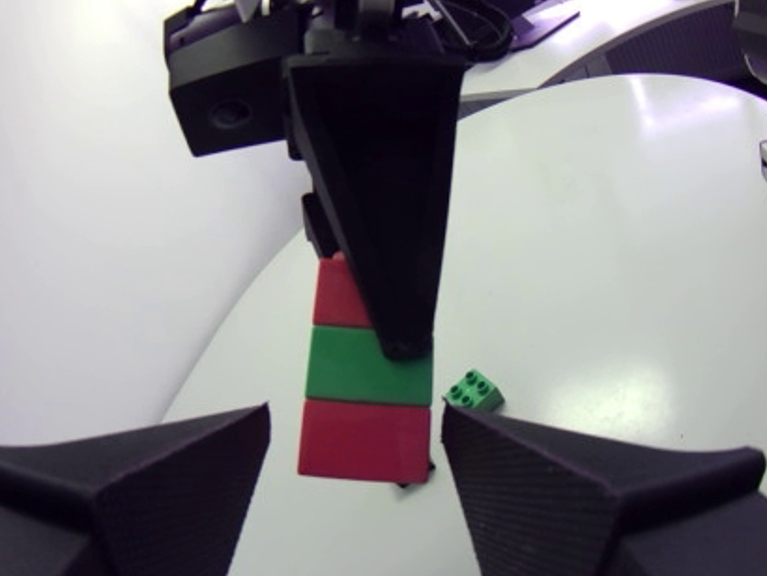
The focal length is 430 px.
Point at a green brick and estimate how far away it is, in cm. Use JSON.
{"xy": [354, 373], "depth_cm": 10.3}
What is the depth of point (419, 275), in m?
0.101
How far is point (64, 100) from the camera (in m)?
0.606
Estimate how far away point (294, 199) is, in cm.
106.9
